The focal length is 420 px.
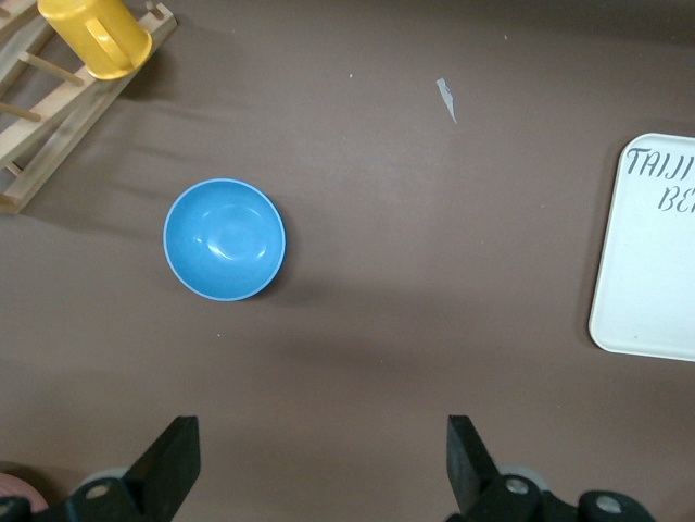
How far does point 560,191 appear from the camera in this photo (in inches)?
19.85

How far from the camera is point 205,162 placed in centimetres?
50.3

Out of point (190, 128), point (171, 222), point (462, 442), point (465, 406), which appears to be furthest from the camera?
point (465, 406)

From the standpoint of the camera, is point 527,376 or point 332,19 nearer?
point 332,19

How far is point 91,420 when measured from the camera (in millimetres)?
539

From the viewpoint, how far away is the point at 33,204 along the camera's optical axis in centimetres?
51.1

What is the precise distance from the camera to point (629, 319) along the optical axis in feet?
1.698

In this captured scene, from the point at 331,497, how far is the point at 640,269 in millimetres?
484

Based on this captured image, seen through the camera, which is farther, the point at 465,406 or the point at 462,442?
the point at 465,406

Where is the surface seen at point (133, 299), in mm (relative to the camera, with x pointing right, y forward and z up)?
(-272, 522, -42)

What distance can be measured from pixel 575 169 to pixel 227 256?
429 millimetres

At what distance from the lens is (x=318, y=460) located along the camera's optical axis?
54.1cm

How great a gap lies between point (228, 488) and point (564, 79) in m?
0.657

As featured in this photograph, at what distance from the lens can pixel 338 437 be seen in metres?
0.538

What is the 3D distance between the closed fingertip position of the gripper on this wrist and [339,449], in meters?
0.414

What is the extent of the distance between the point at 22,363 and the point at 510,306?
62.2 centimetres

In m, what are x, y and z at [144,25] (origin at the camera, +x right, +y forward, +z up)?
(-0.227, 0.459, 0.264)

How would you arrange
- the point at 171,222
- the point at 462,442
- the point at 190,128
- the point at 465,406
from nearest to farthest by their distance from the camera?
the point at 462,442
the point at 171,222
the point at 190,128
the point at 465,406

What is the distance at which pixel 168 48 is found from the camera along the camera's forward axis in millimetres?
490

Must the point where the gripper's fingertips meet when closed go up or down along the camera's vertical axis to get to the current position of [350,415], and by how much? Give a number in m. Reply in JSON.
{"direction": "down", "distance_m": 0.129}

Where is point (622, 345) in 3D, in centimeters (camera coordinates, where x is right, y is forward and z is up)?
(33.9, 52.0, -9.9)

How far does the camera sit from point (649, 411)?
532 mm

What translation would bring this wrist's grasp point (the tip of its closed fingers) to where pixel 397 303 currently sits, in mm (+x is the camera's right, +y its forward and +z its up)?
(68, 356, 15)

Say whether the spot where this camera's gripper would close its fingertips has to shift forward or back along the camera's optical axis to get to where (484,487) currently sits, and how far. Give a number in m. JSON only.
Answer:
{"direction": "back", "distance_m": 0.054}

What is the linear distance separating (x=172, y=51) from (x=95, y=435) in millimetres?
490

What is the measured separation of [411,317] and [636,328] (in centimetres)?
28.2
